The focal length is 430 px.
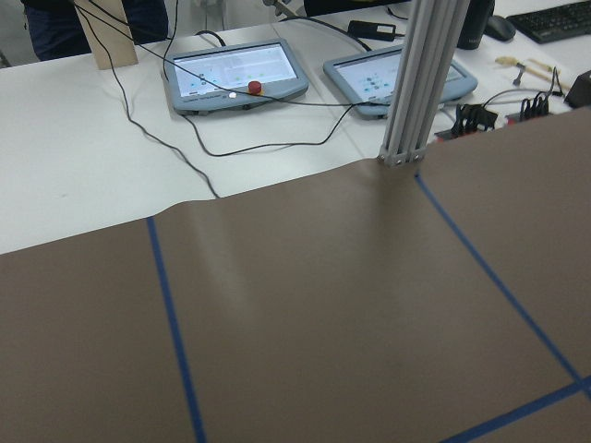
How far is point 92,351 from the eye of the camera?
1.584 feet

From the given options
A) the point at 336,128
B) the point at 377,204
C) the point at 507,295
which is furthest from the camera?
the point at 336,128

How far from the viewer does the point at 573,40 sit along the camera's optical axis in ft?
3.764

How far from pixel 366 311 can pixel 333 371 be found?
8.5 centimetres

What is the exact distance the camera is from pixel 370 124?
90.6 centimetres

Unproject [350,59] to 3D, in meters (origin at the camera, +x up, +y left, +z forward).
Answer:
(0.387, -0.128, 1.009)

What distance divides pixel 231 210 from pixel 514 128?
506 mm

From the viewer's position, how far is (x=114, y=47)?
99.4 cm

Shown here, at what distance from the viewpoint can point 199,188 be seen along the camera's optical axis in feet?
2.573

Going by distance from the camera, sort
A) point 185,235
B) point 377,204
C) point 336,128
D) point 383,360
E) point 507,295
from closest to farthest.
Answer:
point 383,360
point 507,295
point 185,235
point 377,204
point 336,128

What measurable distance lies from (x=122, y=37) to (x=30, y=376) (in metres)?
0.802

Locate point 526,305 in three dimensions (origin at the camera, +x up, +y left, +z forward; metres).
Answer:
(-0.100, -0.282, 0.523)

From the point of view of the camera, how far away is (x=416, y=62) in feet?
1.740

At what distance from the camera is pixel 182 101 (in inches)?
35.64

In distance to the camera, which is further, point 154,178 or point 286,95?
point 286,95

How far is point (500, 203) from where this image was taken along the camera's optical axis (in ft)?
2.061

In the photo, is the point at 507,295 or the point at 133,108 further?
the point at 133,108

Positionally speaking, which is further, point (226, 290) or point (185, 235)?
point (185, 235)

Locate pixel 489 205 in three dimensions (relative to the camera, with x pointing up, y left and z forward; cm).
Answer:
(2.7, -28.3, 62.6)

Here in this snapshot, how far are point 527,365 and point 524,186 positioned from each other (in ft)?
0.948

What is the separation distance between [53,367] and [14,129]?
2.058 ft

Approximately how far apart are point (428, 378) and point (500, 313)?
0.129 meters

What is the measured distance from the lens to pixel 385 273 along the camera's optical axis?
0.551 m
